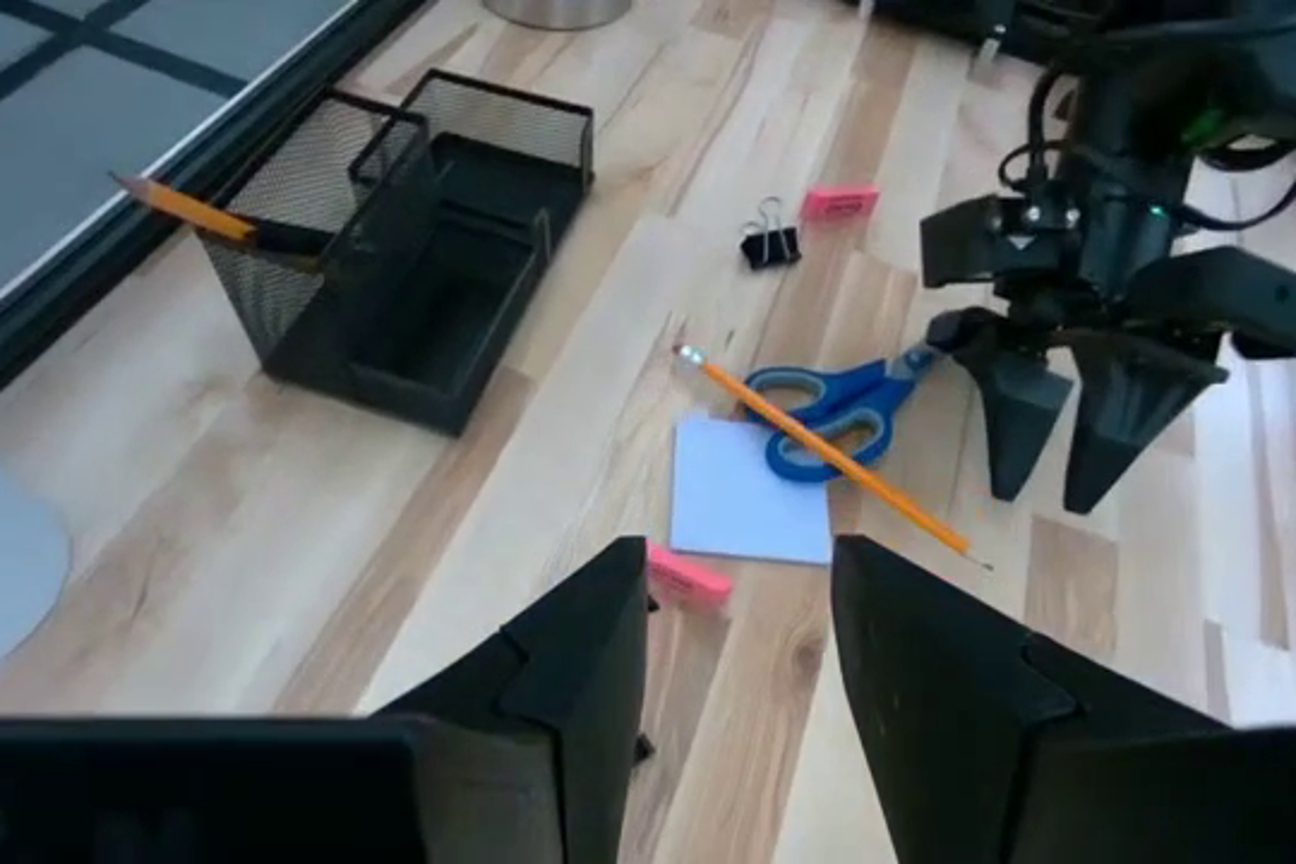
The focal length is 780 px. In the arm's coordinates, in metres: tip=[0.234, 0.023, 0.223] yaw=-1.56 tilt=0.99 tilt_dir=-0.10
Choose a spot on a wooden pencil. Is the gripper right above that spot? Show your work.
Wooden pencil: at (829, 450)
Where the gripper would land: (602, 845)
Gap right in the image ≈ 0.102 m
Gap up in the image ≈ 0.178 m
Image right, in the arm's axes = (cos(yaw), sin(yaw)) = (cos(-1.56), sin(-1.56)) = (0.011, -1.000)
Image up, in the arm's axes = (-sin(yaw), cos(yaw)) = (1.000, 0.011)
Move = gap right * image right + gap up * image up = 0.102 * (0.011, -1.000) + 0.178 * (1.000, 0.011) = (0.179, -0.100) m
Target = tip + move = (0.234, 0.023) + (0.179, -0.100) = (0.413, -0.077) m
Distance to move = sqrt(0.179^2 + (-0.100)^2) = 0.205 m
Lined up (within 0.02 m)? 0.205 >= 0.02, so no
